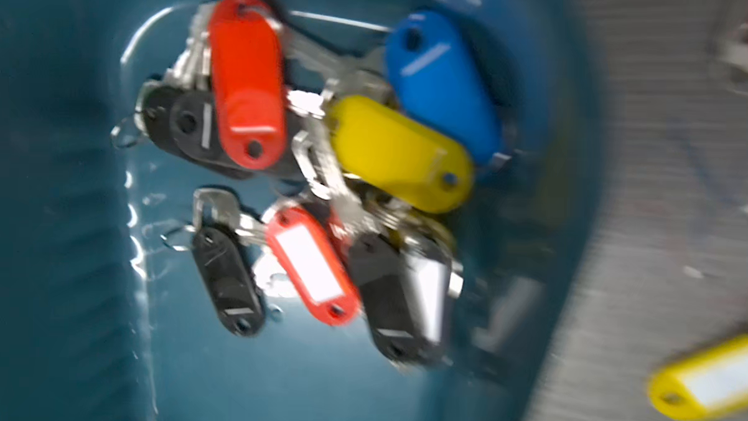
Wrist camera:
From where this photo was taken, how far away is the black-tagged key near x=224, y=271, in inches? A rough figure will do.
Roughly 6 inches.

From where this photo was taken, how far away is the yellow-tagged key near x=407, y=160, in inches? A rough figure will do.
Roughly 5 inches.

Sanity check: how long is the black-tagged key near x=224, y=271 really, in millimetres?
close to 46 millimetres

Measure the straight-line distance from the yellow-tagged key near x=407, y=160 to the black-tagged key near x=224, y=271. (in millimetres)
About 81 millimetres apart.

